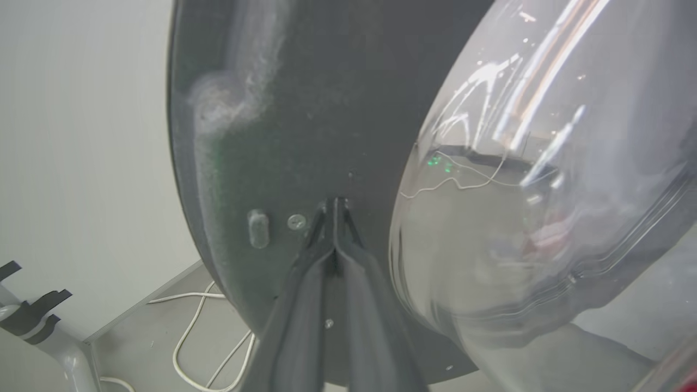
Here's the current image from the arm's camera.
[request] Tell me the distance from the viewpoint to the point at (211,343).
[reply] I'd estimate 66.1 centimeters.
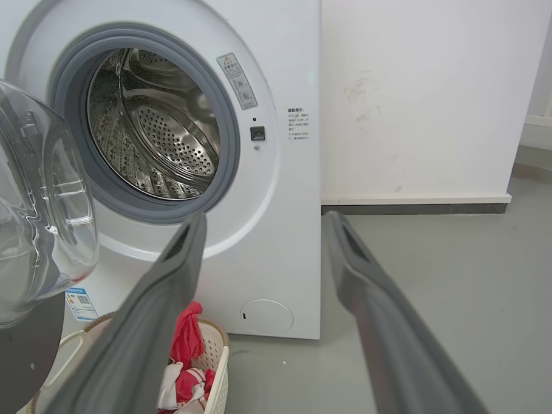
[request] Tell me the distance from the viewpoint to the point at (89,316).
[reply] I'd estimate 72.2 centimeters.
